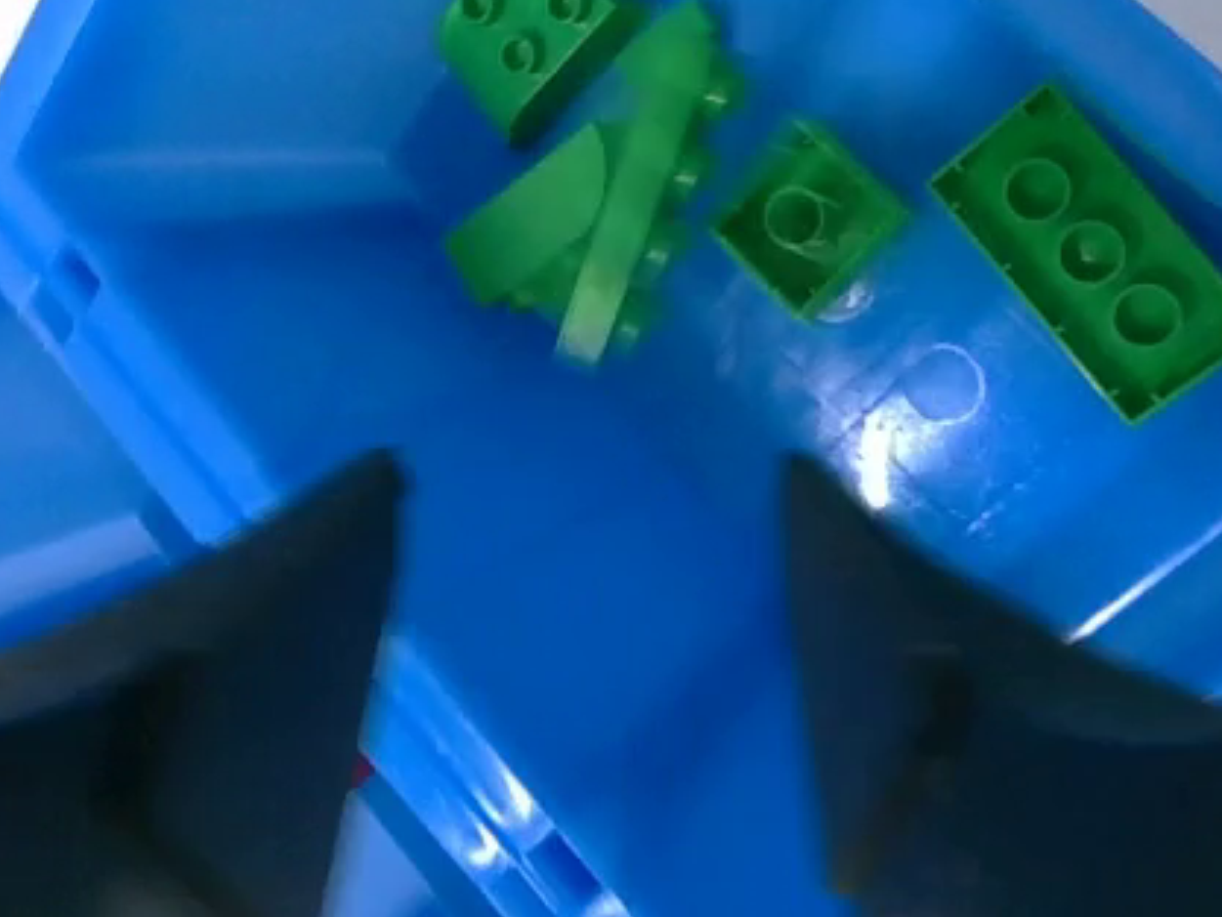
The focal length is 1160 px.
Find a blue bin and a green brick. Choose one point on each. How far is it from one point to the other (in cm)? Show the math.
Blue bin: pixel (177, 297), depth ~ 21.2 cm
Green brick: pixel (1135, 300), depth ~ 22.4 cm
Offset in the image plane ~ 18.2 cm
Depth offset = 22.4 - 21.2 = 1.2 cm
Straight-line distance = sqrt(offset in the image plane**2 + depth offset**2) = sqrt(18.2**2 + 1.2**2) = 18.2 cm
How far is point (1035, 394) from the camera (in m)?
0.243
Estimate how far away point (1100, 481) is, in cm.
23.9
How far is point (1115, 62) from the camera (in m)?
0.130
